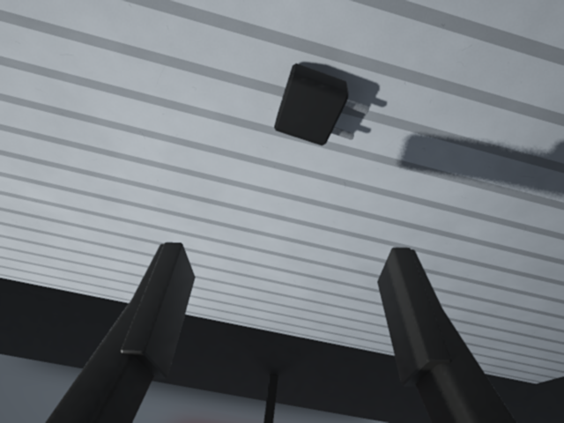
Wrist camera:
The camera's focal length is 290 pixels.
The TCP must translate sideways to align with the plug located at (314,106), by 0.5 in to the right.
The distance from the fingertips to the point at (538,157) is 7.5 in.
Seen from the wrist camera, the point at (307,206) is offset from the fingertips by 0.7 in to the right.
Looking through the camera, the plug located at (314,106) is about 6.3 in away.
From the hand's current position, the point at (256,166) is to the left.
